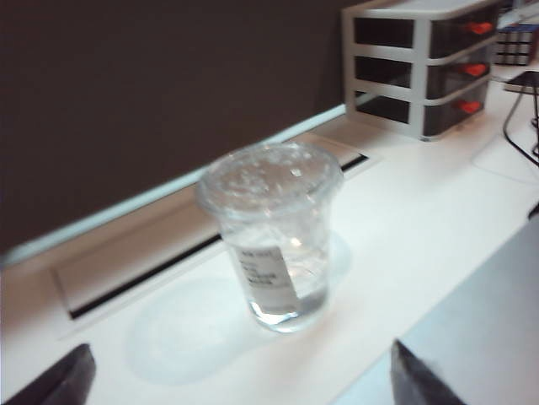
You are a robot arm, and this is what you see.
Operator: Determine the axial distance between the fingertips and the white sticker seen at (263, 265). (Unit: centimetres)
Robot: Approx. 12.8 centimetres.
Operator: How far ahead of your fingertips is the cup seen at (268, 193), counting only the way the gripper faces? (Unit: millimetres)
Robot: 138 millimetres in the pointing direction.
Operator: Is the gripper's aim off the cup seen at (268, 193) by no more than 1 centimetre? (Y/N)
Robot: N
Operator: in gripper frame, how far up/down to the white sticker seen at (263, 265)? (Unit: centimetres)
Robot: Move 7.2 centimetres down.
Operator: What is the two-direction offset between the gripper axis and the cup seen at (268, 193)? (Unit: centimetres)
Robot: Go 0.3 centimetres right and 2.6 centimetres down.
